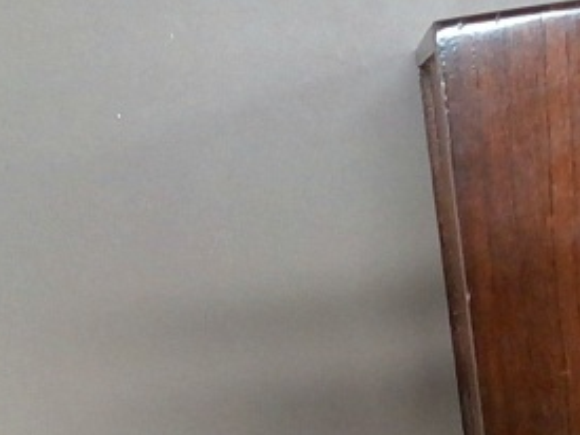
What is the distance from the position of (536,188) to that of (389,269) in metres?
0.23

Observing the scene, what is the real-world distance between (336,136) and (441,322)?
14.5 centimetres

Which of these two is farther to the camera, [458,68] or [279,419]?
[279,419]

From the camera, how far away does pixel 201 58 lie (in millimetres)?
547

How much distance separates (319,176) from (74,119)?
0.17 metres

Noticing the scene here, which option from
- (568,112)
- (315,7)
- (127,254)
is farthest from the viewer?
(127,254)

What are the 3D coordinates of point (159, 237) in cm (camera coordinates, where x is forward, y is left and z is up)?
(56.7, 9.0, -1.4)

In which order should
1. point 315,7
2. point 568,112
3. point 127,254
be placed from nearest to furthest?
point 568,112 → point 315,7 → point 127,254

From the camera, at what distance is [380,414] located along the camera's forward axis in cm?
56.8

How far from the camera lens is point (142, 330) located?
0.58 m

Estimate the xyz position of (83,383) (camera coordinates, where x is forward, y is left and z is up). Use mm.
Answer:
(588, 148, -119)

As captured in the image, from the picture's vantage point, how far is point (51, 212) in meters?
0.57

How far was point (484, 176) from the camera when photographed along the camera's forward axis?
33.2cm

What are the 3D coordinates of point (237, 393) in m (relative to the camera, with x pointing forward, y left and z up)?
(0.577, 0.037, -0.125)

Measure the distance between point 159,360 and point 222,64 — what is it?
210mm

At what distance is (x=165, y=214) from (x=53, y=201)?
0.08 meters

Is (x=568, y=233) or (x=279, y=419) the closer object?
(x=568, y=233)

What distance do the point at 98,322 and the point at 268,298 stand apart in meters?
0.12

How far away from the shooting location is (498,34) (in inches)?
12.78

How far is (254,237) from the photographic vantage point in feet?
1.84

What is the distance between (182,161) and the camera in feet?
1.83

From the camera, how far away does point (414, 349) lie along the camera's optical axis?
1.833ft

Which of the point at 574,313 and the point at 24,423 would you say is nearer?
the point at 574,313
